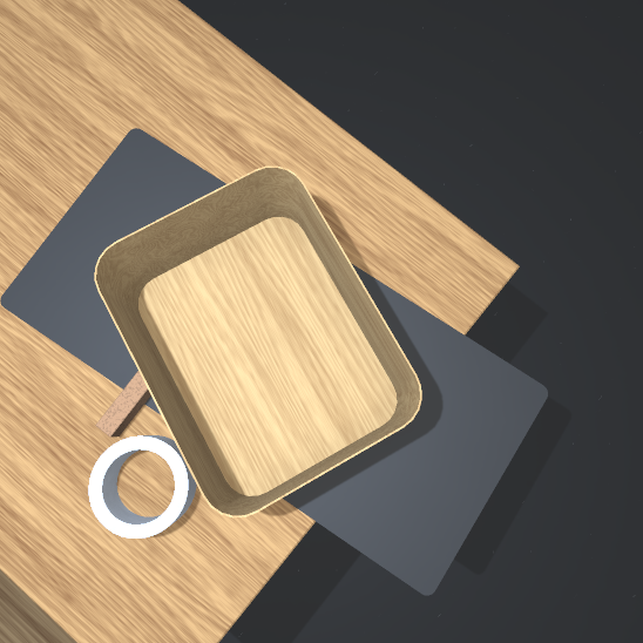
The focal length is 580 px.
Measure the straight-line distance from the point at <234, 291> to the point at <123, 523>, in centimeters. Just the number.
28.1
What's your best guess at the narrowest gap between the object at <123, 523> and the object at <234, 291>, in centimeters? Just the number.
2.1
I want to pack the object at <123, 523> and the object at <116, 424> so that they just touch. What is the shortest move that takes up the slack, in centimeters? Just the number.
1.1
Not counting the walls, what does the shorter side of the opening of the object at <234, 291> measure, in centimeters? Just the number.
21.9
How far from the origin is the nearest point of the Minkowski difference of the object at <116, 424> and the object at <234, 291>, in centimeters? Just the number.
0.8
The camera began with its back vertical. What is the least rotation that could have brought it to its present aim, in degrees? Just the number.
80
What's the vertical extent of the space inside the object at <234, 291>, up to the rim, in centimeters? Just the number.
13.8
